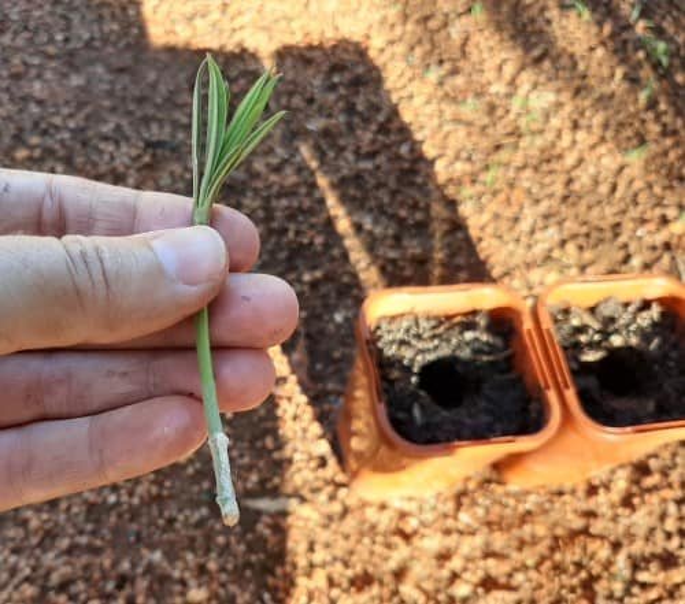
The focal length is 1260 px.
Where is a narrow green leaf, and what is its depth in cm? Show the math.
Position in the image: (197, 128)
Endpoints: (195, 204), (204, 59)
Size in pixels = √((204 − 195)² + (204 − 59)²) = 145 px
Real size ≈ 4.3 cm
Distance = focal length × real size ÷ size in pixels = 1260 × 4.3 ÷ 145 = 37.4 cm
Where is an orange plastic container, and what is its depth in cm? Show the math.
Position in the image: (450, 459)
Endpoints: (356, 492), (515, 295)
Size in pixels = √((515 − 356)² + (492 − 295)²) = 253 px
Real size ≈ 9.2 cm
Distance = focal length × real size ÷ size in pixels = 1260 × 9.2 ÷ 253 = 45.8 cm
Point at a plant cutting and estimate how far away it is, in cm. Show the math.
Position in the image: (208, 182)
Endpoints: (213, 59), (225, 523)
Size in pixels = √((225 − 213)² + (523 − 59)²) = 464 px
Real size ≈ 13.5 cm
Distance = focal length × real size ÷ size in pixels = 1260 × 13.5 ÷ 464 = 36.7 cm
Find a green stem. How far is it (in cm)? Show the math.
Position in the image: (213, 404)
Endpoints: (196, 204), (229, 525)
Size in pixels = √((229 − 196)² + (525 − 204)²) = 323 px
Real size ≈ 8.6 cm
Distance = focal length × real size ÷ size in pixels = 1260 × 8.6 ÷ 323 = 33.5 cm
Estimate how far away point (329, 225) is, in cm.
56.0
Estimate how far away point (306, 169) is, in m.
0.581
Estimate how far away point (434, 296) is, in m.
0.460
